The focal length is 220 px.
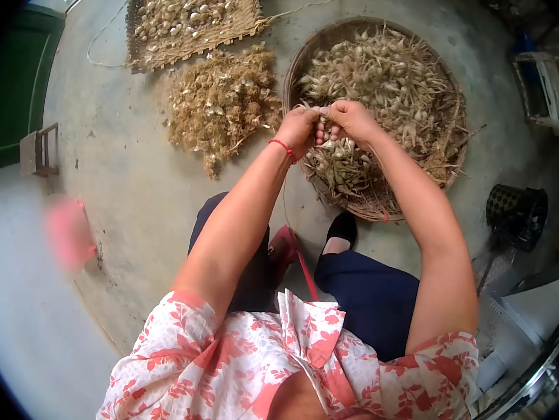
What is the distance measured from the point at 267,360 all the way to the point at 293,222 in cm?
46.6

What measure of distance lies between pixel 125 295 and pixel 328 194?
3.004ft

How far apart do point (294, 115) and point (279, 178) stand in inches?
4.54

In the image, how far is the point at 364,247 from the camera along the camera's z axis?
25.30 inches

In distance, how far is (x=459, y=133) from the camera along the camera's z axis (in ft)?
1.563

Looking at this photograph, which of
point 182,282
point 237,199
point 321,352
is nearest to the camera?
point 321,352

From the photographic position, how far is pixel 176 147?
0.557 m

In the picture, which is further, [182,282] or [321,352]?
[182,282]

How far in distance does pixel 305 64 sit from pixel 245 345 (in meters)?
0.590

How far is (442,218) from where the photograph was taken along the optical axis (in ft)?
0.799

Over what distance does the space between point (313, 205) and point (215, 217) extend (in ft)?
1.196

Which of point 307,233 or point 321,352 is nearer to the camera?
point 321,352

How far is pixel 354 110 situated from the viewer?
1.107 ft

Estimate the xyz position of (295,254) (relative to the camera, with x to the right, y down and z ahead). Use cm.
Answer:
(3.2, 9.3, 43.8)

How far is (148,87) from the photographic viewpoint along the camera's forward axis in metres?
0.497

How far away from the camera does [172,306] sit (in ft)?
0.640

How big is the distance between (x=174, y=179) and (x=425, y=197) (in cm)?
62.9

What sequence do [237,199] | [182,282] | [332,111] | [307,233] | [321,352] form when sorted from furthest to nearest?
[307,233] → [332,111] → [237,199] → [182,282] → [321,352]

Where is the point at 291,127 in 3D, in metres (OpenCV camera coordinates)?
(0.019, -0.136, 0.337)

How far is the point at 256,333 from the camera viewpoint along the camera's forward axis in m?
0.227

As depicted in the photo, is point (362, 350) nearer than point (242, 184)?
Yes

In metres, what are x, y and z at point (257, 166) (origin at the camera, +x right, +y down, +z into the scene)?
(-0.033, -0.066, 0.322)

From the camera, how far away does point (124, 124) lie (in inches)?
20.99
